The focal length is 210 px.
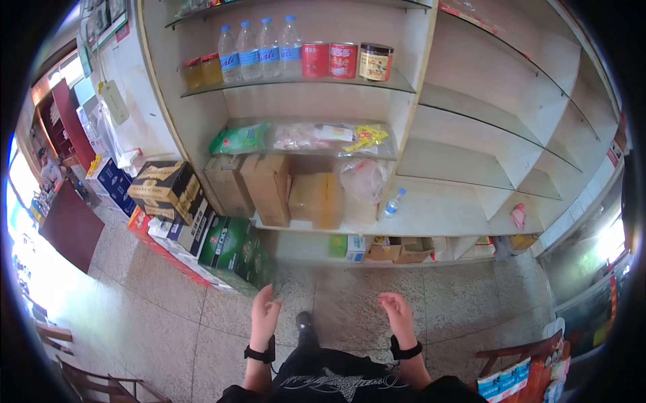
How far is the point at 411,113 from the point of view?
1.952 feet

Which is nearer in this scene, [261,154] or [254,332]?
[254,332]

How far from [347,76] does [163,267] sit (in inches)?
77.52

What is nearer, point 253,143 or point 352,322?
point 253,143

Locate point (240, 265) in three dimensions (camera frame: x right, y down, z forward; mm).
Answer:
(-362, 279, 823)

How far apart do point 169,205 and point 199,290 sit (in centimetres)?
103.9

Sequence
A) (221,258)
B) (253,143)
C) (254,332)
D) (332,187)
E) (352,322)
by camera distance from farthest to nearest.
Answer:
1. (352,322)
2. (332,187)
3. (221,258)
4. (253,143)
5. (254,332)

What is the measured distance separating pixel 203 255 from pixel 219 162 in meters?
0.43

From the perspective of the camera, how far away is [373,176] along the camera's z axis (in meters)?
0.87

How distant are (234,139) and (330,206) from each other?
516mm

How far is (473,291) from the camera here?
4.160 feet

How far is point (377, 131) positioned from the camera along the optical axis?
765 mm

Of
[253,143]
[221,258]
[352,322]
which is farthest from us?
[352,322]

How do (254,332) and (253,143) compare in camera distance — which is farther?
(253,143)

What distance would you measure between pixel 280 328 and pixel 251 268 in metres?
0.59

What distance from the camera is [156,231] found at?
26.28 inches

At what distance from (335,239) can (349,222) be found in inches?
14.07

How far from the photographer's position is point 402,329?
1.142 feet

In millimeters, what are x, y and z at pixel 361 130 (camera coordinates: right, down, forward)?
(151, -286, 779)

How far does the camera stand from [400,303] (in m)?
0.39

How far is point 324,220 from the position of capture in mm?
996

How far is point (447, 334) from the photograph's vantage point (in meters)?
1.09

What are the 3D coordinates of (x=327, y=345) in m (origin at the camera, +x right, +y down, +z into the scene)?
(0.029, 0.929, 1.105)
